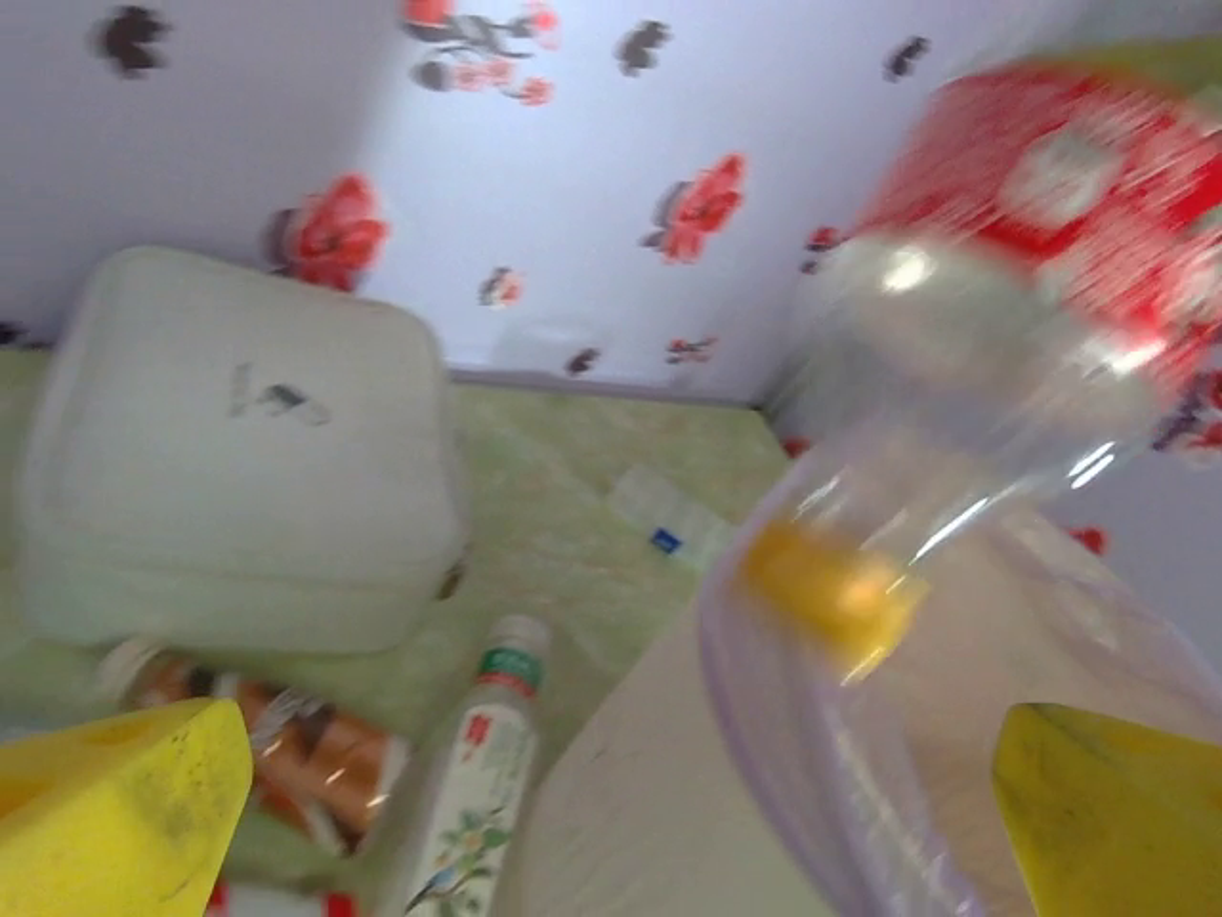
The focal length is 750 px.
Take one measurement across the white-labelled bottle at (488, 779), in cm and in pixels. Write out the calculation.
True size ≈ 5.4 cm
Opposite edges: (431, 759), (524, 792)
Apparent size = √((524 − 431)² + (792 − 759)²) = 99 px
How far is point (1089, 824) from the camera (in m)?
0.075
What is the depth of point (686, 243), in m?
0.735
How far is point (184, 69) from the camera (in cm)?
44.8
